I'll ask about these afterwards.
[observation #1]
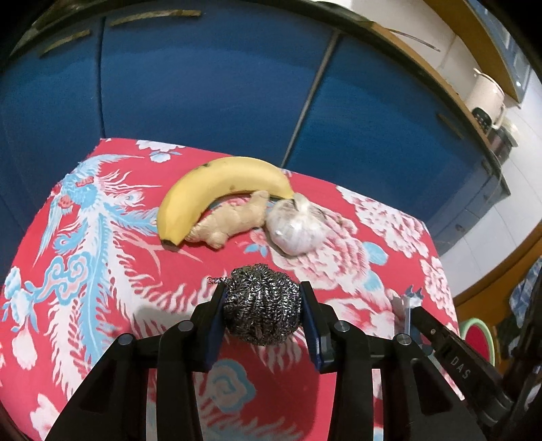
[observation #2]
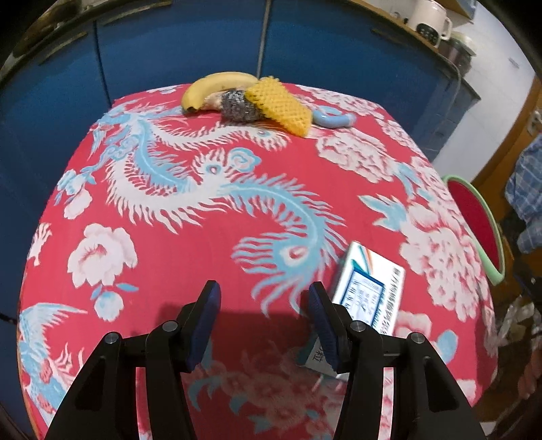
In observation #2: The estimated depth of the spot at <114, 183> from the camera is 16.5 cm.
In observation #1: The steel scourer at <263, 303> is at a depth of 9.3 cm.
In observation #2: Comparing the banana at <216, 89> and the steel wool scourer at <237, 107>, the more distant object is the banana.
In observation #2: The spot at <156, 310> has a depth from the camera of 11.6 cm.
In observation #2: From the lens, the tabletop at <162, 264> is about 13.3 cm away.
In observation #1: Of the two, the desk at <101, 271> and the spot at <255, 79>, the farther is the spot at <255, 79>.
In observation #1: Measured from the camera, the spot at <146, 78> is 22.9 cm away.
